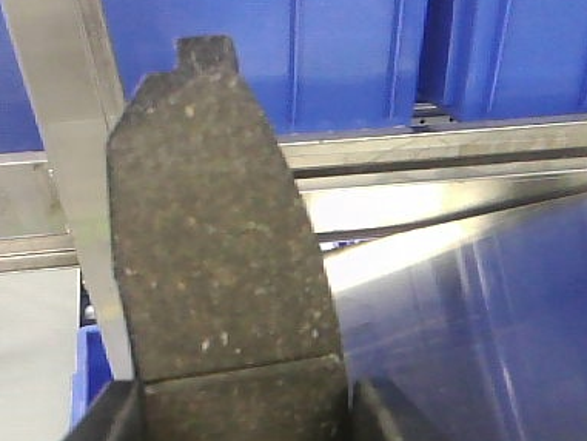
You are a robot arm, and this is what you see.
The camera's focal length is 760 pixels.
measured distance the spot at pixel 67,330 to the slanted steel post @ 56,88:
160.7 centimetres
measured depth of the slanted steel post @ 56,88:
52.9 centimetres
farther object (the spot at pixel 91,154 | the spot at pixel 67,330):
the spot at pixel 67,330
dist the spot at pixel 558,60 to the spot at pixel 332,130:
21.7 centimetres
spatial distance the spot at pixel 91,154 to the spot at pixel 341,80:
27.4 centimetres
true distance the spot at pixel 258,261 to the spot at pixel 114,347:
53.4 centimetres
